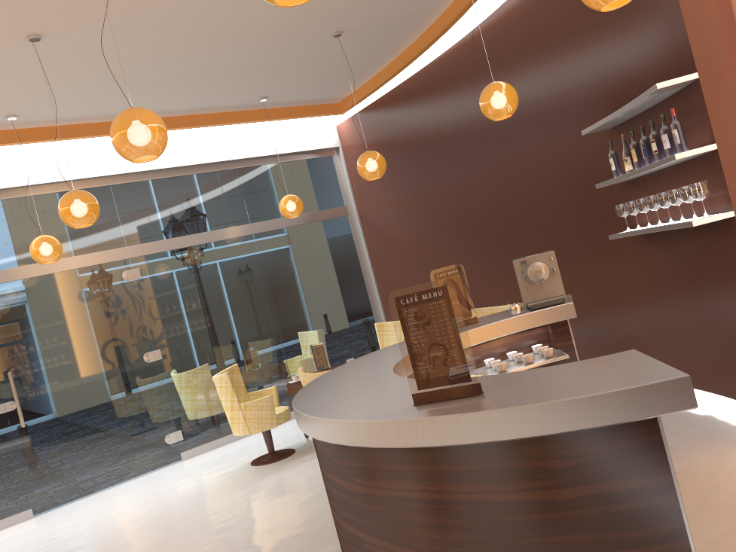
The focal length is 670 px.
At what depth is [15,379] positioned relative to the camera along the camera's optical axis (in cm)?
711

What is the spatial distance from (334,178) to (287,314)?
7.02 ft

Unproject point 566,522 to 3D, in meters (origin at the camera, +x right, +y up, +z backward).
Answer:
(0.60, -0.75, -2.03)

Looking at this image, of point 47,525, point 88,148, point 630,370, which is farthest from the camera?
point 88,148

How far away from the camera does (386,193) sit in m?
9.07

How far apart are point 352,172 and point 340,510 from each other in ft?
23.7

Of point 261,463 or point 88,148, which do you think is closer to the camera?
point 261,463

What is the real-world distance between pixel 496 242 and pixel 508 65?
1.91m

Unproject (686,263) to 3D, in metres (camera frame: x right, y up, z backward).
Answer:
(2.31, 0.09, -4.85)

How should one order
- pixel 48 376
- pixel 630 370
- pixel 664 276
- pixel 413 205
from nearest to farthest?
pixel 630 370 < pixel 664 276 < pixel 48 376 < pixel 413 205

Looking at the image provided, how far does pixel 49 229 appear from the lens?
7.50 m

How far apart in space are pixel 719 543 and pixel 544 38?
4460 millimetres

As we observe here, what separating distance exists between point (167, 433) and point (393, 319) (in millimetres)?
6262

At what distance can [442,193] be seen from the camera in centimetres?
811

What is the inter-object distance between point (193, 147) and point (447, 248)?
11.3ft

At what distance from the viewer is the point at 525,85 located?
21.1 feet

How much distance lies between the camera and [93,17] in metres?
5.04

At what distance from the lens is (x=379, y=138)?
8943 mm

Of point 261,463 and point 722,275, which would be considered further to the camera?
point 261,463

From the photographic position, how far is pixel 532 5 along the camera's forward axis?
19.8ft

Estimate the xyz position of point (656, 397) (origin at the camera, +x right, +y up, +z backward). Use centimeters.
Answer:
(81, -34, -188)

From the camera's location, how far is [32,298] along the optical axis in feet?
24.0

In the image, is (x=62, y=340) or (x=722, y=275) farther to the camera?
(x=62, y=340)
